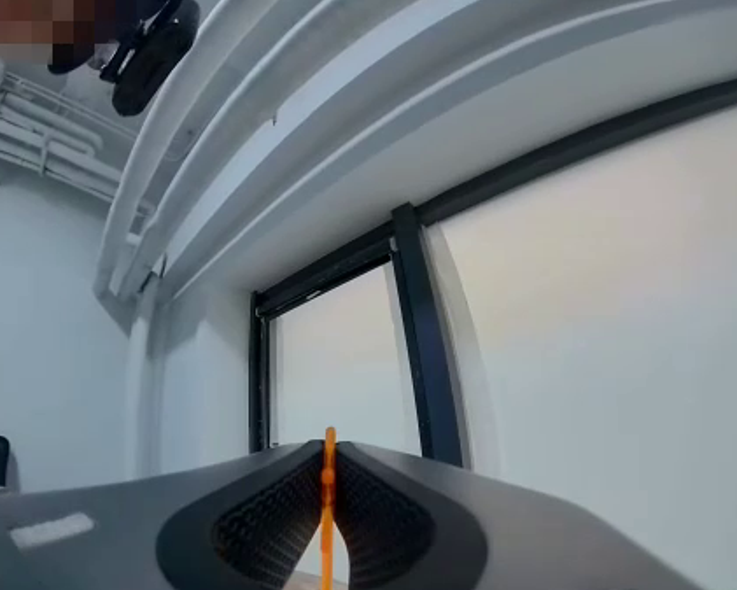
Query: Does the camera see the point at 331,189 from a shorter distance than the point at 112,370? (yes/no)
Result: Yes.
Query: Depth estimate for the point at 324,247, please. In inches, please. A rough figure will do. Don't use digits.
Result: Forty-three inches.
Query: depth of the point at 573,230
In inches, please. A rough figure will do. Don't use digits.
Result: Twenty-six inches.
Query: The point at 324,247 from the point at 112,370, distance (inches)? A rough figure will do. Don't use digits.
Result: Sixty-eight inches.
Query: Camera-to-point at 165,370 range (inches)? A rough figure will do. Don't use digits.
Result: Fifty-three inches.
